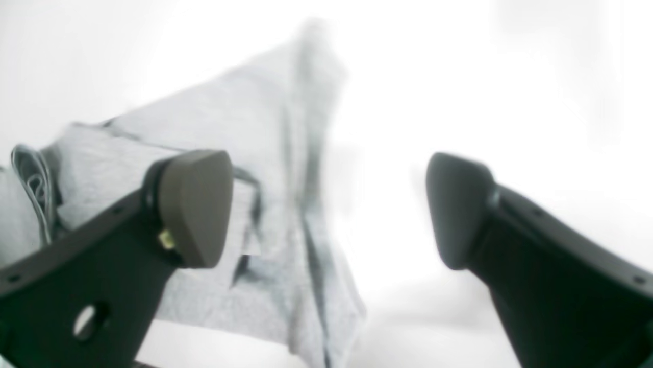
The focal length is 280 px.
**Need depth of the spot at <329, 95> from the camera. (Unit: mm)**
That's 174 mm.

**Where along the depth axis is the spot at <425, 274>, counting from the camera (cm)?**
15.0 cm or so.

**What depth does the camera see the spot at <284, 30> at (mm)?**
It's roughly 186 mm from the lens.

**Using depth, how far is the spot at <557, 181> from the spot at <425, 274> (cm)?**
roughly 7.6 cm

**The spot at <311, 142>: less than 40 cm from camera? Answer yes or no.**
Yes.

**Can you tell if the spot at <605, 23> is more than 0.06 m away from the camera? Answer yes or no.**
Yes.

